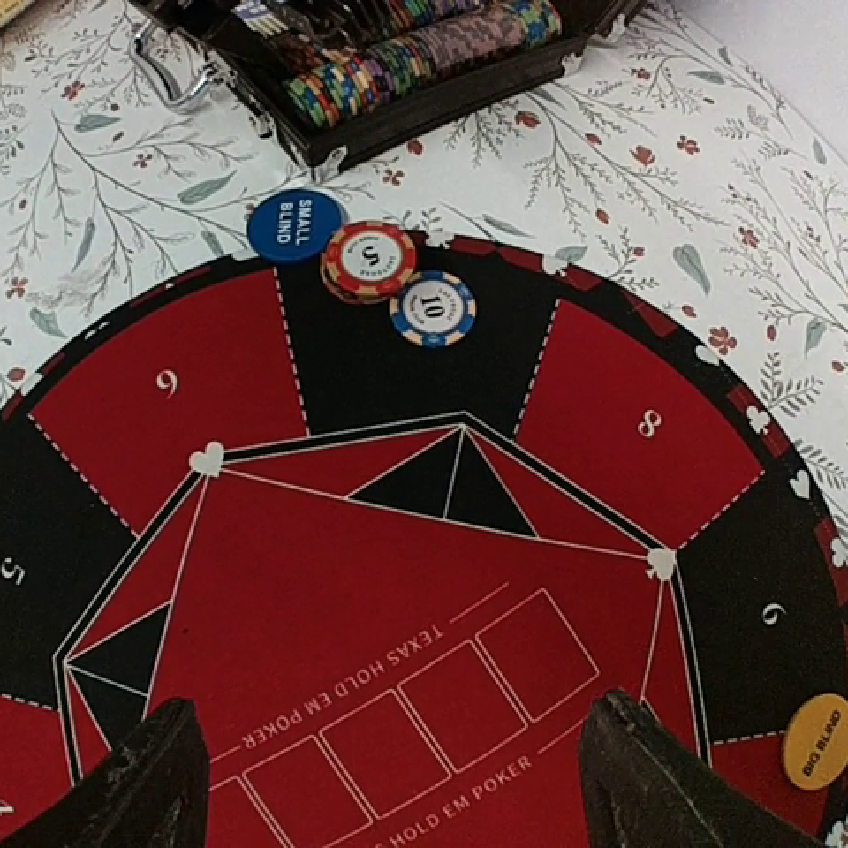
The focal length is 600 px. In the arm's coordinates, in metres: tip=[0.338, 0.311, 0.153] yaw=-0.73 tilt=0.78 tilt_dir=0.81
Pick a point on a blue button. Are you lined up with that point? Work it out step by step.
Blue button: at (290, 228)
Where the gripper would land if it went straight down: (384, 670)
Gap right in the picture: about -0.042 m
Gap up in the picture: about 0.205 m
Picture right, in the arm's axes = (cos(yaw), sin(yaw)) = (cos(-0.73), sin(-0.73)) = (0.745, -0.667)
Picture up, in the arm's axes = (-sin(yaw), cos(yaw)) = (0.667, 0.745)
Move = gap right * picture right + gap up * picture up = -0.042 * (0.745, -0.667) + 0.205 * (0.667, 0.745) = (0.105, 0.181) m
Target = tip + move = (0.338, 0.311) + (0.105, 0.181) = (0.443, 0.492) m
Distance to move = sqrt(0.105^2 + 0.181^2) = 0.209 m
Lined up (within 0.02 m)? 0.209 >= 0.02, so no
